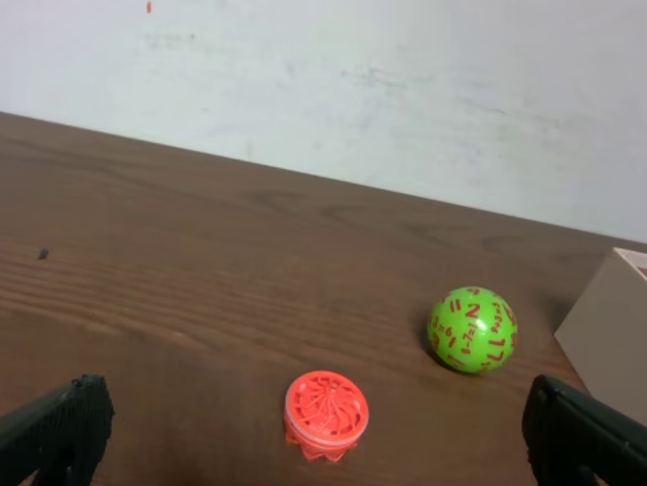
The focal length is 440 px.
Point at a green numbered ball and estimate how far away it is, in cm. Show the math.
Position in the image: (473, 321)
Endpoints: (427, 330), (516, 330)
Span in the image = 516 - 427 = 89 px
Actual span ~ 6.4 cm
Distance from the camera = focal length * actual span / span in the image = 440 * 6.4 / 89 = 31.6 cm
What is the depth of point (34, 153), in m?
0.498
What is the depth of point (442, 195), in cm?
61.5
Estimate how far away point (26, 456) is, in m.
0.072
